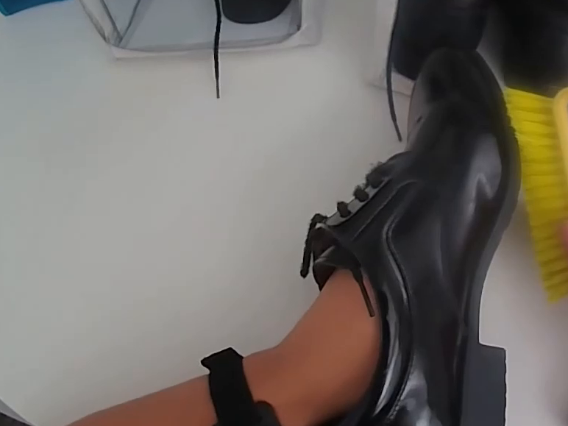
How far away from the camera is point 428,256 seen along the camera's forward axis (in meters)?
0.213

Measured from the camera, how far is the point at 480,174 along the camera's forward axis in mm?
239

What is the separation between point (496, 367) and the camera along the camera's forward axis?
0.704ft

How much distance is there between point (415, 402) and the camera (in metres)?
0.214
